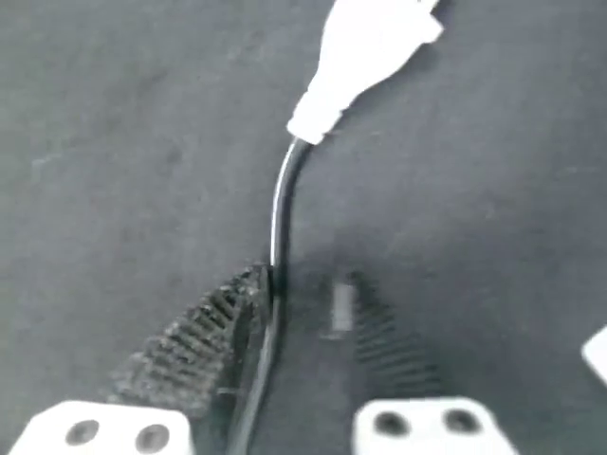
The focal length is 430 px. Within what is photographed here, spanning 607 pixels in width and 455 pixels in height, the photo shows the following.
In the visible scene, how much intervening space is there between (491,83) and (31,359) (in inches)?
5.75

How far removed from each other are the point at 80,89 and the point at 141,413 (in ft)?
0.267

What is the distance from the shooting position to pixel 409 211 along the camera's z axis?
0.354 feet

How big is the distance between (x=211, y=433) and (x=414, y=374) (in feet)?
0.138

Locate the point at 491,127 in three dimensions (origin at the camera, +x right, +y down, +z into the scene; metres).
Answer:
(0.046, -0.022, 0.102)

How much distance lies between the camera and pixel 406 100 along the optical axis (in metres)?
0.103

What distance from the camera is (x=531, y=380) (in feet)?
0.370

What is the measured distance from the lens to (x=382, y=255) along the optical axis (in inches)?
4.35

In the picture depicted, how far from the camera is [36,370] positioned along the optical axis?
5.04 inches

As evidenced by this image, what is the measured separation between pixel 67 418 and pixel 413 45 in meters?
0.103

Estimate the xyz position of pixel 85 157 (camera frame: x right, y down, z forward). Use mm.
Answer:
(-56, -17, 114)

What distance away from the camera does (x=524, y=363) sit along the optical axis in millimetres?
112

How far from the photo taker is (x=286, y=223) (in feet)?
0.366

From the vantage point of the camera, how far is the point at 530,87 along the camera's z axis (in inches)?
3.93

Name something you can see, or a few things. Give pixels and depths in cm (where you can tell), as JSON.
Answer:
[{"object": "small white two-prong plug", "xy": [366, 52], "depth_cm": 10.1}, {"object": "thin black cord", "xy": [282, 198]}]
